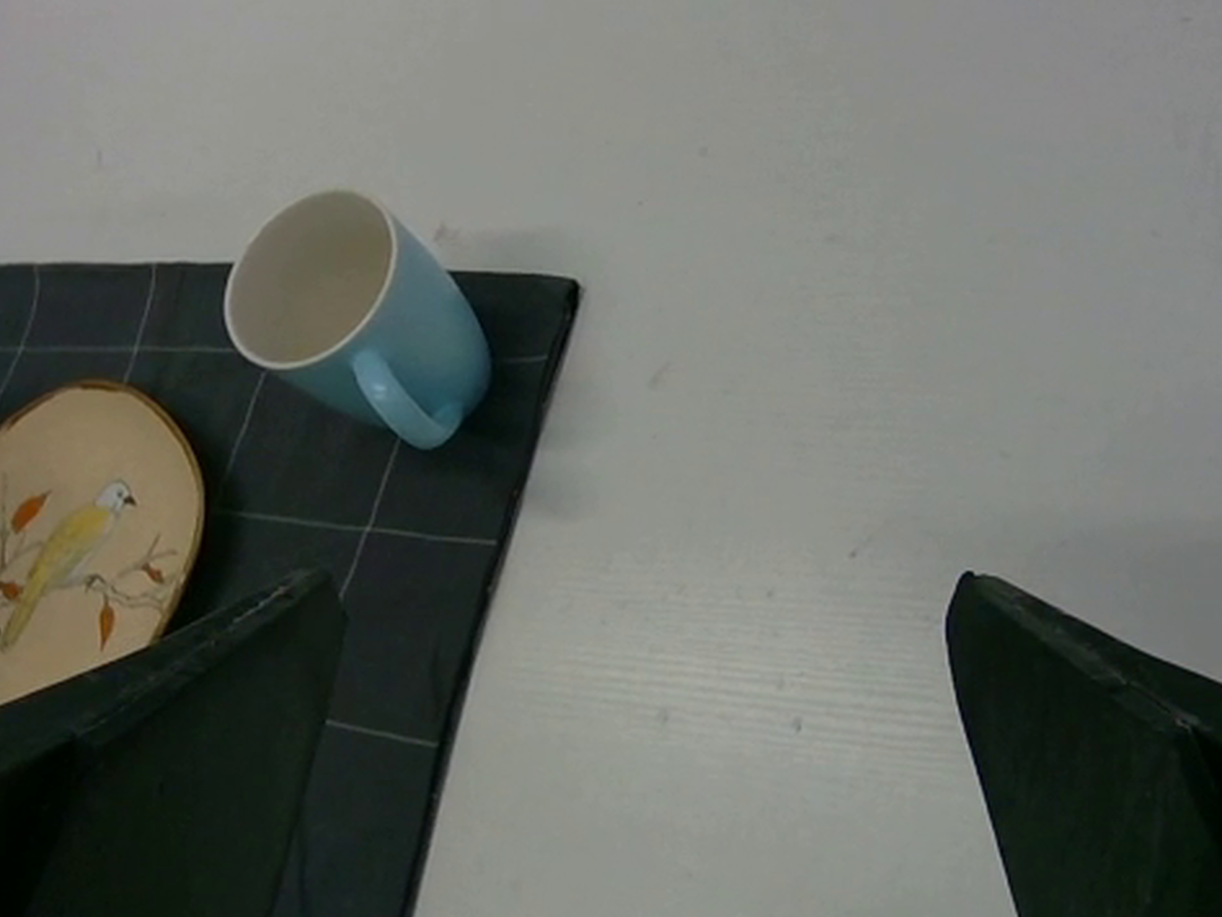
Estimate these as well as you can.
Input: Assuming grippers parked at each side edge of the image and the closer one picks things up, will the right gripper pick up the mug?
Output: No
Input: If the image were rotated a full 360 degrees, which side would the mug be on, left or right?
Output: Left
